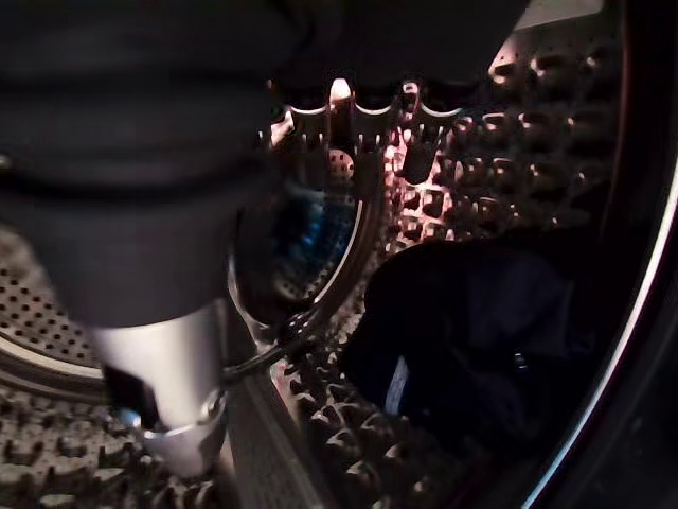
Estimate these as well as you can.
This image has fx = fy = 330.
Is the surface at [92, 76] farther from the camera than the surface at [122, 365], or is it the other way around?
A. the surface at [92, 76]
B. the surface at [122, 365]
B
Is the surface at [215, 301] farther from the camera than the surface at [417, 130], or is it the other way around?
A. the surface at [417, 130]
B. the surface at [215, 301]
A
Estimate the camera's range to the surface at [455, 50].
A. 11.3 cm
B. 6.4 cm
B
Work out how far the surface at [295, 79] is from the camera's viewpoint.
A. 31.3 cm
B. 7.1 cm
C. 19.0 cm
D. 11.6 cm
B
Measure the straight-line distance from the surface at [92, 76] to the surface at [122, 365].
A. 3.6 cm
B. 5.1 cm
B
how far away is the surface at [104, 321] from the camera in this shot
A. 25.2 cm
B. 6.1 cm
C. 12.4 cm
B
